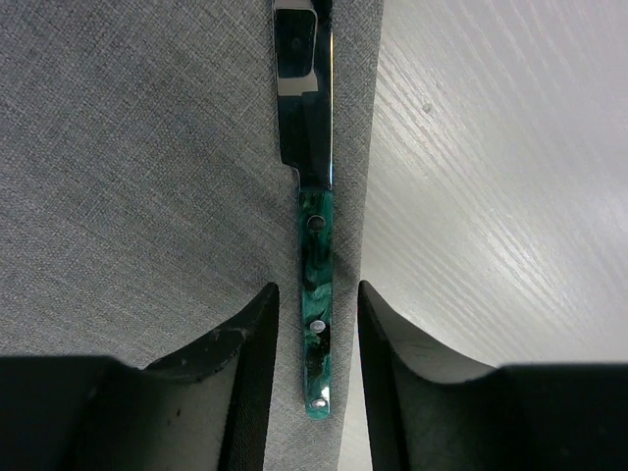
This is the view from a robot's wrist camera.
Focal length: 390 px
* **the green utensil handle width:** 1.2 centimeters
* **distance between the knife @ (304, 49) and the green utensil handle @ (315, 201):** 4.8 centimeters
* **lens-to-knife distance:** 11.4 centimeters
